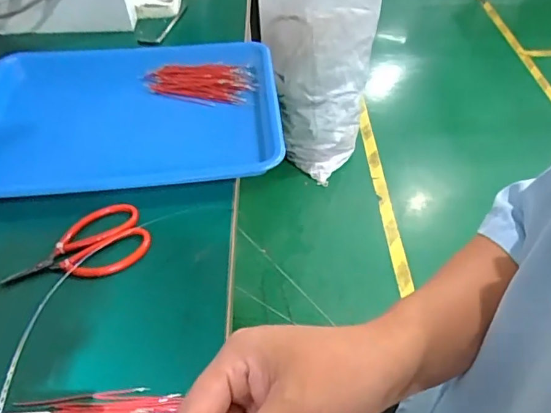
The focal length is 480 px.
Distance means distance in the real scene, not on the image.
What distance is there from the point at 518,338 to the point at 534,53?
213.0 centimetres

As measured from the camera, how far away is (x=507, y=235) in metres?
0.370

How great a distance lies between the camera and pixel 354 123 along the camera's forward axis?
1489mm

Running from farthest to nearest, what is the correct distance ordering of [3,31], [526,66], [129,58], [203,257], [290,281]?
[526,66] > [290,281] > [3,31] > [129,58] > [203,257]

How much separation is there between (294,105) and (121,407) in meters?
1.141

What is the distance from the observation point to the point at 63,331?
397 millimetres

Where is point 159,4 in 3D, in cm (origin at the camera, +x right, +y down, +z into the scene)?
(-17.1, -30.3, 73.6)

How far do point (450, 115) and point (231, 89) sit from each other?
4.078 feet

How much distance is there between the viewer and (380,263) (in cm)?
133.9

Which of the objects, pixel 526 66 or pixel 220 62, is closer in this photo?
pixel 220 62

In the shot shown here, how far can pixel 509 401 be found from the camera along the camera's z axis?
0.278 metres

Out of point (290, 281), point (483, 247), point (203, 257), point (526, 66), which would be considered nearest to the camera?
point (483, 247)

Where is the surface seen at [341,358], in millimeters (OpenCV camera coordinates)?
(35, 80, 252)

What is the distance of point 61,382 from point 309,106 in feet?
3.687

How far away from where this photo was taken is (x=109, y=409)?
348mm

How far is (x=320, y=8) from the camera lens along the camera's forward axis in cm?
118.2

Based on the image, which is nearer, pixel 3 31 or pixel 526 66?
pixel 3 31

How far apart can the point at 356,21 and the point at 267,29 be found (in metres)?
0.233

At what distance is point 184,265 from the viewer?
1.451ft

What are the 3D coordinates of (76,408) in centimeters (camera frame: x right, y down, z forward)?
(-13.4, 13.8, 35.2)

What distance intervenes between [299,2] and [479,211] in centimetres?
94.9

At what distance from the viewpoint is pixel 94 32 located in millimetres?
713

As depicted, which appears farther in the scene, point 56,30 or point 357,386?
point 56,30
